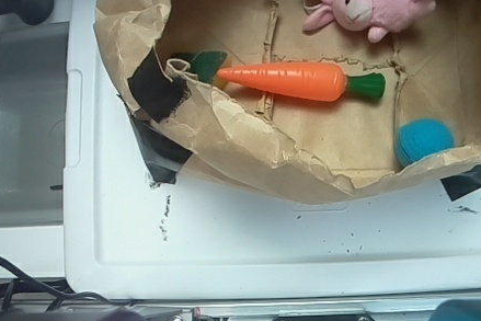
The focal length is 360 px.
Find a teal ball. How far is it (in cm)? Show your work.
Location: (424, 139)
Edge pixels: (397, 148), (448, 128)
Size in the image = √((448 − 397)² + (148 − 128)²) = 55 px
Physical size ≈ 3.9 cm
Depth = focal length × physical size / size in the image = 360 × 3.9 / 55 = 25.5 cm
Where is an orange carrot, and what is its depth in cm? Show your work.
Location: (297, 81)
Edge pixels: (215, 75), (384, 86)
Size in the image = √((384 − 215)² + (86 − 75)²) = 169 px
Physical size ≈ 12.9 cm
Depth = focal length × physical size / size in the image = 360 × 12.9 / 169 = 27.5 cm
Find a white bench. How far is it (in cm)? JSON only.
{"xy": [315, 240], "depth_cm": 28.3}
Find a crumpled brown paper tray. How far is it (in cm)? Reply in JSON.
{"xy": [271, 164], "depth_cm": 16.7}
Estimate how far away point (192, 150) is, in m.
0.189
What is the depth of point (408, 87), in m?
0.289
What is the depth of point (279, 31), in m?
0.295
